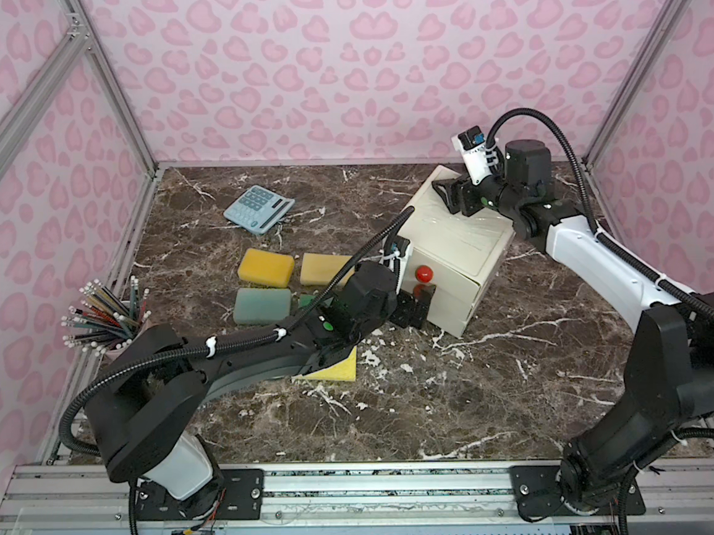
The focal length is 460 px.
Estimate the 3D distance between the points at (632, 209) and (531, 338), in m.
0.458
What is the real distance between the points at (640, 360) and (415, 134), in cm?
81.4
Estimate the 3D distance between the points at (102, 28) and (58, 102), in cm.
18.4
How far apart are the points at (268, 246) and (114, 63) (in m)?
0.540
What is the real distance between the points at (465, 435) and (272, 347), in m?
0.460
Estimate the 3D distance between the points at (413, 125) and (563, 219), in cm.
61.5
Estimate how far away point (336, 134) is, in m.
1.212
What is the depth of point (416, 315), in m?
0.750
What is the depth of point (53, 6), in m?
0.887
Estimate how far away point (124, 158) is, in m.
1.165
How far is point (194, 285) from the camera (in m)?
1.007
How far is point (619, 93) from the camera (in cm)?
110.2
